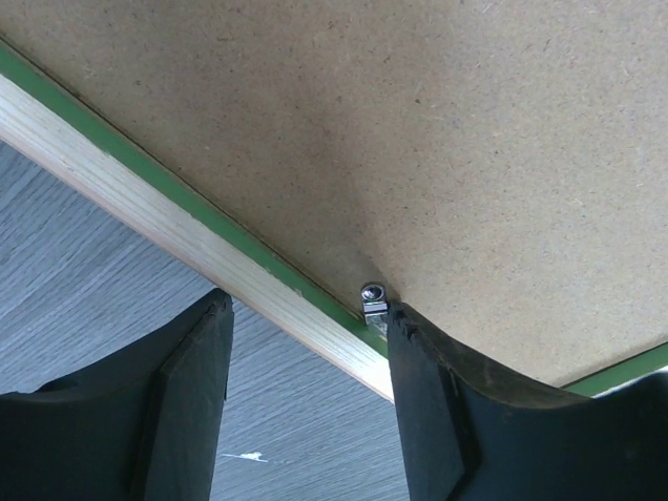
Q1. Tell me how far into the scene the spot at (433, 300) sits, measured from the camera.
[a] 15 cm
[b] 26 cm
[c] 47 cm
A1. a

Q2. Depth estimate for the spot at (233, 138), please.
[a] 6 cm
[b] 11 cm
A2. b

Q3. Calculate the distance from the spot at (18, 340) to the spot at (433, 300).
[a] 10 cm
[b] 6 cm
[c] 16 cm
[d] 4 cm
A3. c

